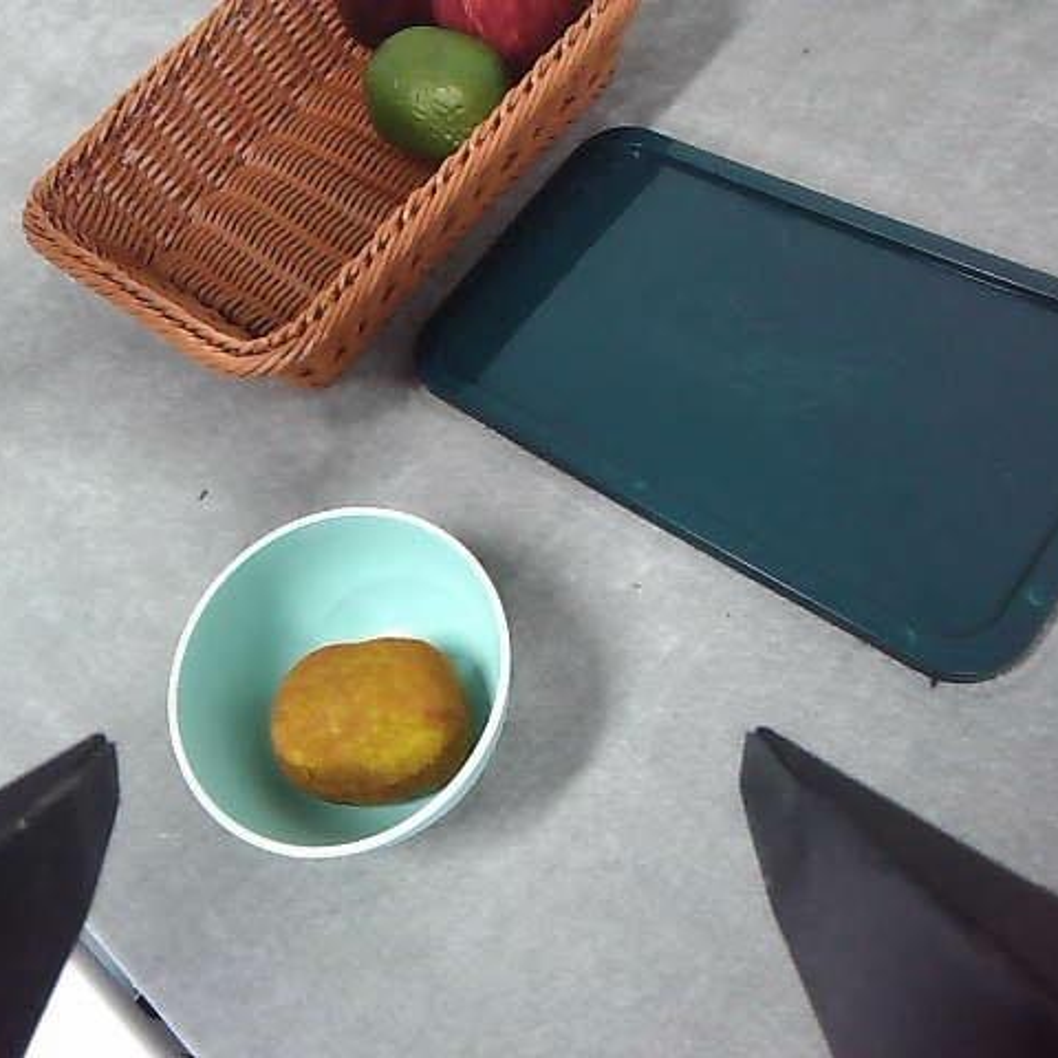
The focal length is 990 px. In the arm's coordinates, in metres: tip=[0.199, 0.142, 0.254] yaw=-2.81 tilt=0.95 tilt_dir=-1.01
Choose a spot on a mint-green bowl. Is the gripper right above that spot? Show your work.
Mint-green bowl: at (347, 574)
Going straight down, the gripper lands at: (641, 989)
Error right in the image ≈ -0.092 m
Error up in the image ≈ 0.142 m
Image right, in the arm's axes = (cos(yaw), sin(yaw)) = (cos(-2.81), sin(-2.81)) = (-0.946, -0.326)
Image up, in the arm's axes = (-sin(yaw), cos(yaw)) = (0.326, -0.946)
Move = error right · image right + error up · image up = -0.092 · (-0.946, -0.326) + 0.142 · (0.326, -0.946) = (0.133, -0.104) m
Target = tip + move = (0.199, 0.142) + (0.133, -0.104) = (0.332, 0.038) m
Distance to move = √(0.133² + (-0.104)²) = 0.169 m
Lined up (within 0.02 m)? 0.169 ≥ 0.02, so no
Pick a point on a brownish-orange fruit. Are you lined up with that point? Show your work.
Brownish-orange fruit: at (371, 721)
Going straight down, the gripper lands at: (641, 989)
Error right in the image ≈ -0.075 m
Error up in the image ≈ 0.077 m
Image right, in the arm's axes = (cos(yaw), sin(yaw)) = (cos(-2.81), sin(-2.81)) = (-0.946, -0.326)
Image up, in the arm's axes = (-sin(yaw), cos(yaw)) = (0.326, -0.946)
Move = error right · image right + error up · image up = -0.075 · (-0.946, -0.326) + 0.077 · (0.326, -0.946) = (0.096, -0.048) m
Target = tip + move = (0.199, 0.142) + (0.096, -0.048) = (0.295, 0.094) m
Distance to move = √(0.096² + (-0.048)²) = 0.107 m
Lined up (within 0.02 m)? 0.107 ≥ 0.02, so no
